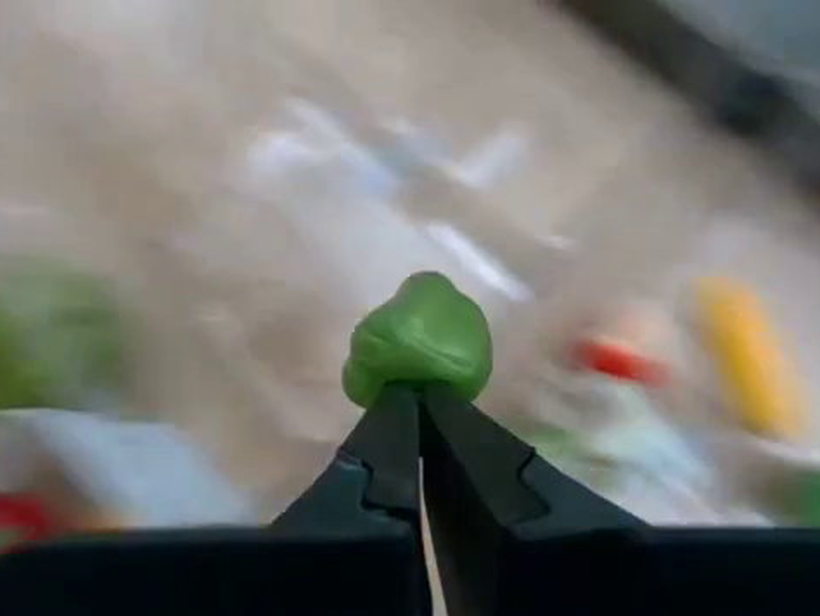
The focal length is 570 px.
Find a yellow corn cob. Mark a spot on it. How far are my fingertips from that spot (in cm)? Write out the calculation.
Where the fingertips would meet: at (422, 407), depth ≈ 10.9 cm
Yellow corn cob: at (743, 345), depth ≈ 23.0 cm
Ahead = object depth − fingertip depth = 23.0 − 10.9 = 12.1 cm
Right of the fingertips ≈ 14.4 cm
Down from the fingertips ≈ -0.4 cm
Straight-line distance = √(ahead² + right² + down²) = √(12.1² + 14.4² + (-0.4)²) = 18.8 cm
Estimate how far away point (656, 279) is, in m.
0.243
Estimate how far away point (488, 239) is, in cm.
26.4
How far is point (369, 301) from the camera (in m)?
0.273
